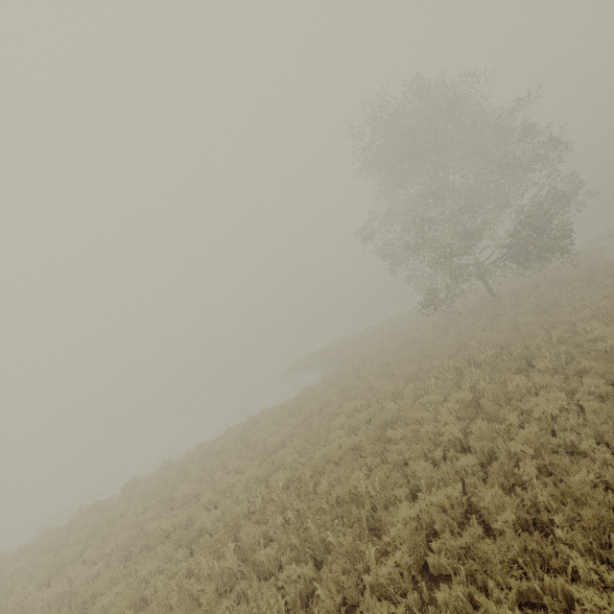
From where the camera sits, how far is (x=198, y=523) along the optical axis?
9.11 m

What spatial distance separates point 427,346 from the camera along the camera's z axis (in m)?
19.2

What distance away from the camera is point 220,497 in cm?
1051

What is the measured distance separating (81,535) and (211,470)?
4.98m

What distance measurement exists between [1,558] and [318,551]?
1559 cm

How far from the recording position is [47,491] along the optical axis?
26.4 m

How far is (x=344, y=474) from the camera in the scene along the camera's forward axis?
320 inches

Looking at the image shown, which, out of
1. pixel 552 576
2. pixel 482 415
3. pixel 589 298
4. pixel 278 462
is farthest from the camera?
pixel 589 298

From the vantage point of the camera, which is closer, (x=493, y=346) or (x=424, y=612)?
(x=424, y=612)

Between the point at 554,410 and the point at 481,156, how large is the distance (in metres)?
21.4

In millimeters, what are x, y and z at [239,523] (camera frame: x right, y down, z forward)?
(-1883, 6023, 8547)

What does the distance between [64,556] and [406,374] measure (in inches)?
581

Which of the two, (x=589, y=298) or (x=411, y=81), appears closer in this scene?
(x=589, y=298)

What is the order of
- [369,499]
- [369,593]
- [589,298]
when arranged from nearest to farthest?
[369,593]
[369,499]
[589,298]

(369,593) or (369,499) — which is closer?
(369,593)

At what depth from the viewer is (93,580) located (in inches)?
353

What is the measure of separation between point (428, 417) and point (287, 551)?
5.74 m

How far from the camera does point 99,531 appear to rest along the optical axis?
11.0m

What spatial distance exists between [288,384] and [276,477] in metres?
19.7
